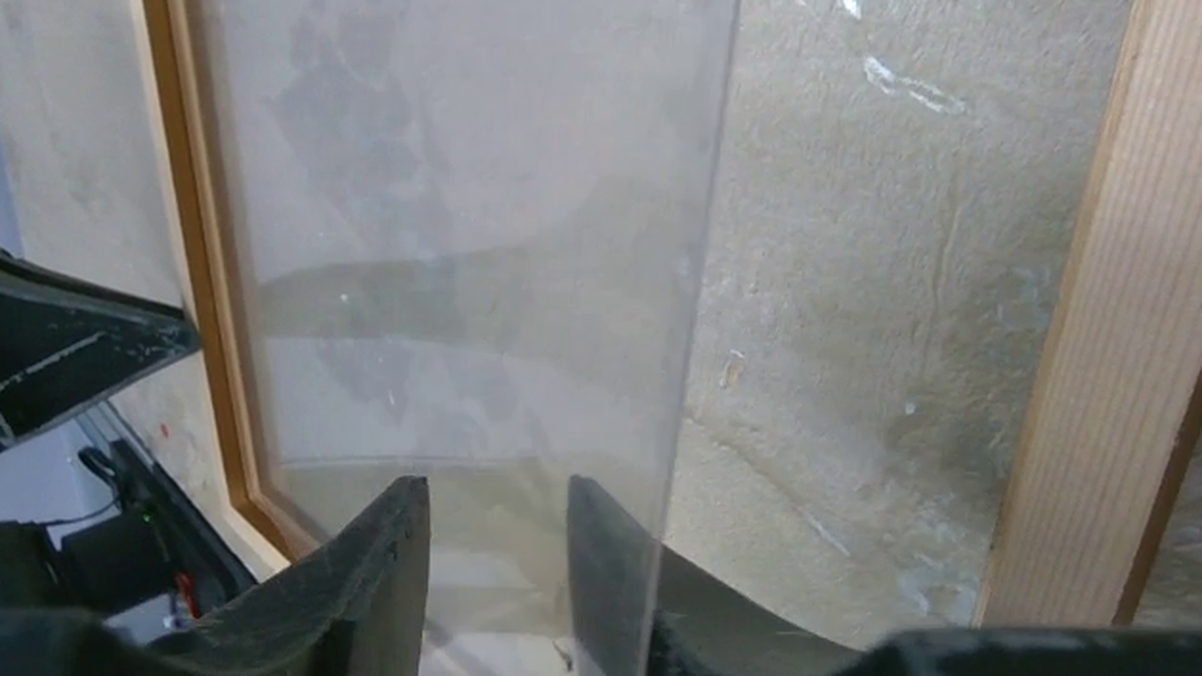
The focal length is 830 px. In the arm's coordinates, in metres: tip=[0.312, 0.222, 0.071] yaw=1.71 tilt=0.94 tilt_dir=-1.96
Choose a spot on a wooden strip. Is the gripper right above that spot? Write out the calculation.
Wooden strip: at (1197, 140)
Going straight down, the gripper lands at: (684, 413)
Gap right in the picture ≈ 0.075 m
Gap up in the picture ≈ 0.066 m
Picture right, in the arm's axes = (cos(yaw), sin(yaw)) = (cos(1.71), sin(1.71)) = (-0.139, 0.990)
Picture up, in the arm's axes = (-sin(yaw), cos(yaw)) = (-0.990, -0.139)
Move = gap right × picture right + gap up × picture up = 0.075 × (-0.139, 0.990) + 0.066 × (-0.990, -0.139) = (-0.076, 0.065) m
Goal = tip + move = (0.312, 0.222) + (-0.076, 0.065) = (0.236, 0.287) m
Length of the move = √((-0.076)² + 0.065²) = 0.100 m
Lined up (within 0.02 m)? 0.100 ≥ 0.02, so no
